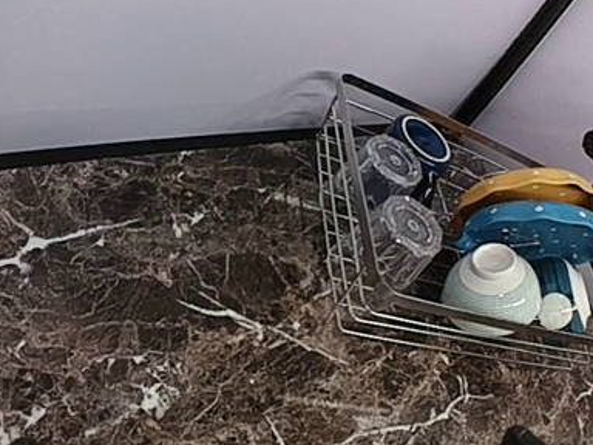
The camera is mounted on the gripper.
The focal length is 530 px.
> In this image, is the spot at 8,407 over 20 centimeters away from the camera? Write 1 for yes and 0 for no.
1
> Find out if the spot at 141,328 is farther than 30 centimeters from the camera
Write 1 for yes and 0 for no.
1
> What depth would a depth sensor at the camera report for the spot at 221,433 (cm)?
38.9 centimeters
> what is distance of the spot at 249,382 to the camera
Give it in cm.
43.0 centimeters
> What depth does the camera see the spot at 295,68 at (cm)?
60.7 centimeters
